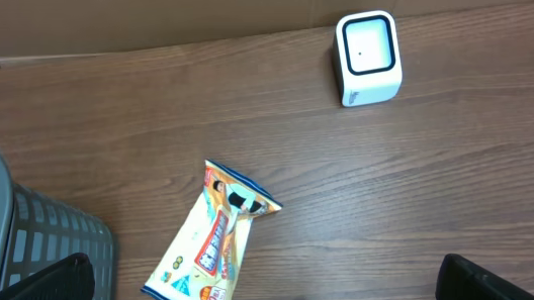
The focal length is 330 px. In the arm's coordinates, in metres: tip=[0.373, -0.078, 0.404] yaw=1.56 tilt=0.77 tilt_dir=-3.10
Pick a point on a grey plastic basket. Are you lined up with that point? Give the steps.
Grey plastic basket: at (9, 230)
Spot straight below the gripper: (271, 263)
Offset right in the picture: about -0.199 m
Offset up in the picture: about 0.023 m
Picture right, in the arm's axes = (cos(yaw), sin(yaw)) = (cos(1.56), sin(1.56)) = (0.011, 1.000)
Picture up, in the arm's axes = (-sin(yaw), cos(yaw)) = (-1.000, 0.011)
Move = offset right * picture right + offset up * picture up = -0.199 * (0.011, 1.000) + 0.023 * (-1.000, 0.011) = (-0.025, -0.199) m
Target = tip + move = (0.373, -0.078) + (-0.025, -0.199) = (0.348, -0.277) m
Distance to move = sqrt((-0.025)^2 + (-0.199)^2) = 0.201 m
Lined up (within 0.02 m)? 0.201 >= 0.02, so no
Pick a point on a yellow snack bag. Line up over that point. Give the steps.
Yellow snack bag: at (191, 282)
Spot straight below the gripper: (271, 263)
Offset right in the picture: about -0.114 m
Offset up in the picture: about -0.027 m
Picture right, in the arm's axes = (cos(yaw), sin(yaw)) = (cos(1.56), sin(1.56)) = (0.011, 1.000)
Picture up, in the arm's axes = (-sin(yaw), cos(yaw)) = (-1.000, 0.011)
Move = offset right * picture right + offset up * picture up = -0.114 * (0.011, 1.000) + (-0.027) * (-1.000, 0.011) = (0.026, -0.114) m
Target = tip + move = (0.373, -0.078) + (0.026, -0.114) = (0.399, -0.192) m
Distance to move = sqrt(0.026^2 + (-0.114)^2) = 0.117 m
Lined up to begin with (within 0.02 m)? 0.117 >= 0.02, so no
